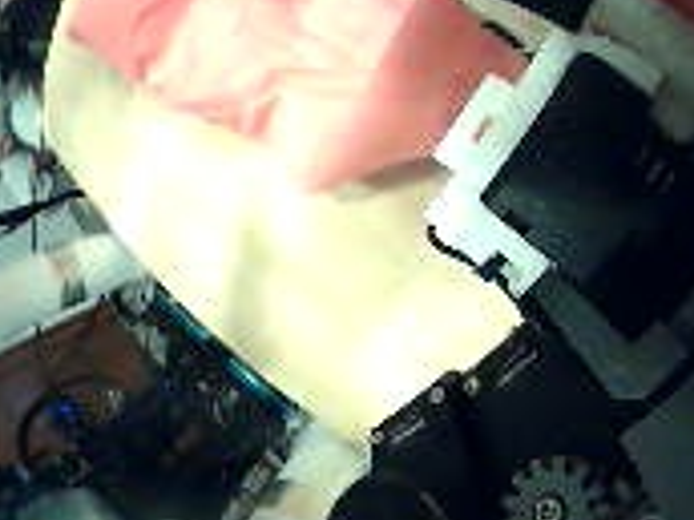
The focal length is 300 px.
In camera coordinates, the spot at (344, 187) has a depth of 25.4 centimetres.
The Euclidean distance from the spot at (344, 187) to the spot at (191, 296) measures 26.3 centimetres.
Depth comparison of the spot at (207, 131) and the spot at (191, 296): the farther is the spot at (191, 296).
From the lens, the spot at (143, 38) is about 22.8 centimetres away.
